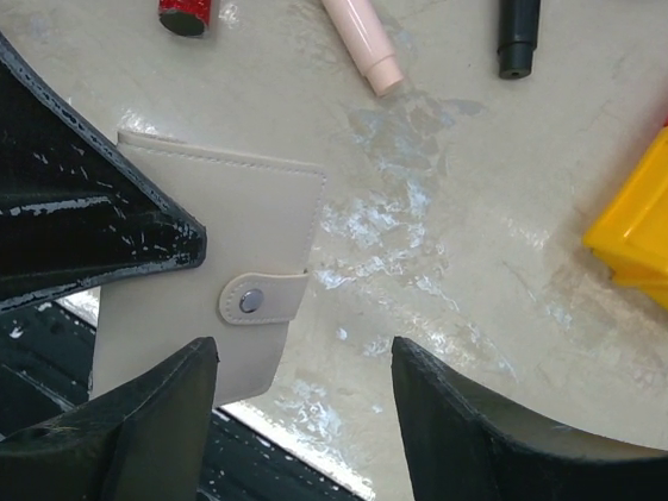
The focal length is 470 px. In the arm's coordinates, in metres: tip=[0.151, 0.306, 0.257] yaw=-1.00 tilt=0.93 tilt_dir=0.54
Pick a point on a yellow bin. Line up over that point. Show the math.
Yellow bin: at (635, 235)
Where the gripper would land: (293, 330)
Gap right in the image ≈ 0.266 m
Gap up in the image ≈ 0.075 m
Image right, in the arm's axes = (cos(yaw), sin(yaw)) = (cos(-1.00), sin(-1.00)) = (0.540, -0.841)
Image up, in the arm's axes = (-sin(yaw), cos(yaw)) = (0.841, 0.540)
Move = gap right · image right + gap up · image up = 0.266 · (0.540, -0.841) + 0.075 · (0.841, 0.540) = (0.207, -0.183) m
New position = tip + move = (0.151, 0.306) + (0.207, -0.183) = (0.358, 0.123) m
Length of the move = √(0.207² + (-0.183)²) = 0.276 m
Already lined up (within 0.02 m)? 0.276 ≥ 0.02, so no
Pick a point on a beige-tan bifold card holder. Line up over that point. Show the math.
Beige-tan bifold card holder: at (256, 205)
Where the gripper would land: (293, 330)
Gap right in the image ≈ -0.016 m
Gap up in the image ≈ 0.048 m
Image right, in the arm's axes = (cos(yaw), sin(yaw)) = (cos(-1.00), sin(-1.00)) = (0.540, -0.841)
Image up, in the arm's axes = (-sin(yaw), cos(yaw)) = (0.841, 0.540)
Move = gap right · image right + gap up · image up = -0.016 · (0.540, -0.841) + 0.048 · (0.841, 0.540) = (0.032, 0.039) m
New position = tip + move = (0.151, 0.306) + (0.032, 0.039) = (0.183, 0.345) m
Length of the move = √(0.032² + 0.039²) = 0.050 m
Already lined up (within 0.02 m)? 0.050 ≥ 0.02, so no
